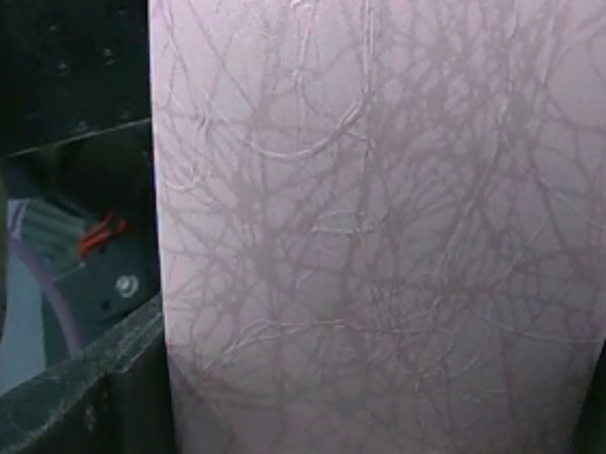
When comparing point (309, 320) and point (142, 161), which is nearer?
point (309, 320)

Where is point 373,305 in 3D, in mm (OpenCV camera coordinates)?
(8, 9, 99)

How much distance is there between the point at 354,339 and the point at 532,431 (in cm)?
2.8

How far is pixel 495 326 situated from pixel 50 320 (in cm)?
52.3

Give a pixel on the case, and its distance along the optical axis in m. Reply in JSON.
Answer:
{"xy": [414, 200], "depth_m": 0.092}

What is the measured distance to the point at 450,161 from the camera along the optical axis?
0.09 m

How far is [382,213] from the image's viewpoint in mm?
93

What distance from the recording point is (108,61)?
0.594 feet

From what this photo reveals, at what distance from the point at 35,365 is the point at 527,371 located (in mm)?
526

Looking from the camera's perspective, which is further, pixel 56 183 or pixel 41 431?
pixel 56 183

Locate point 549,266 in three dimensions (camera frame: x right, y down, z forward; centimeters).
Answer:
(2.9, 0.5, 9.6)

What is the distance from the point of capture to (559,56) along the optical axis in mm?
84

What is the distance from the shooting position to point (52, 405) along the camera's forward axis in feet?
0.30

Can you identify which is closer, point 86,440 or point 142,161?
point 86,440

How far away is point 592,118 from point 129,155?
488 millimetres

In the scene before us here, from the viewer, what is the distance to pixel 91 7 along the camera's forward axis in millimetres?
177

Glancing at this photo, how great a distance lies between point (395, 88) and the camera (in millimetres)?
87

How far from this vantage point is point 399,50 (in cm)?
8.5
